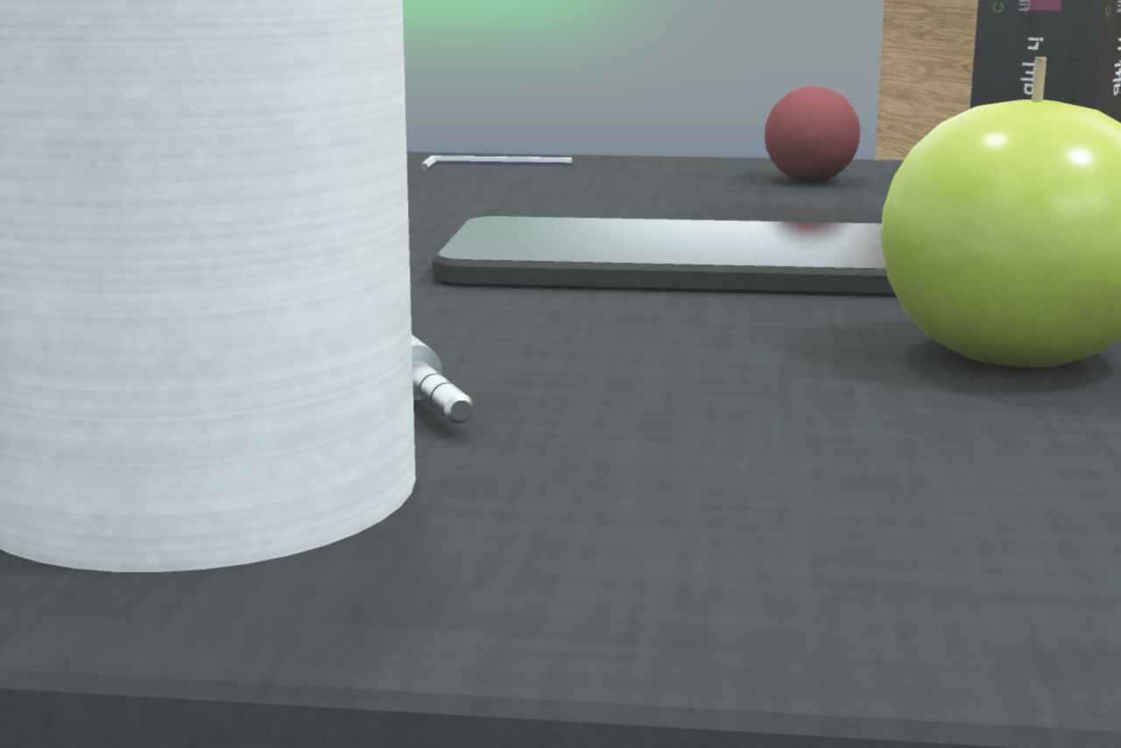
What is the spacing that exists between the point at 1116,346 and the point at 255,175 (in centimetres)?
24.1

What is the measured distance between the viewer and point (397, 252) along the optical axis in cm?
26.4

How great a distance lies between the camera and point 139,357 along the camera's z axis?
0.236 metres

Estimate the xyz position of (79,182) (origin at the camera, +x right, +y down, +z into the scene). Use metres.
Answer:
(-0.073, -0.029, 0.229)

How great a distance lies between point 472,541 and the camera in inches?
10.18

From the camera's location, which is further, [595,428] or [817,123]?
[817,123]

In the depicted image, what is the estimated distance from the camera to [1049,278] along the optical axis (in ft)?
1.088

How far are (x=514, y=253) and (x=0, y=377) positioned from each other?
0.227 m

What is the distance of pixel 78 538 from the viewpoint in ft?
0.806

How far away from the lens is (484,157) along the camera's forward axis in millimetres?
689

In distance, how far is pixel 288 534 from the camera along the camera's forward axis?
25.2 cm

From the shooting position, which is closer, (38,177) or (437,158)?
(38,177)

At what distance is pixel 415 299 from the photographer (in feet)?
1.415

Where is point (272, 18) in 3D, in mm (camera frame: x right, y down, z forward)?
(-44, -54, 230)

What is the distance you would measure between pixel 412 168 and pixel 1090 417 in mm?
407

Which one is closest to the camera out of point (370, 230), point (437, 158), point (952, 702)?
point (952, 702)

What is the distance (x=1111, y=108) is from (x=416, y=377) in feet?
0.915
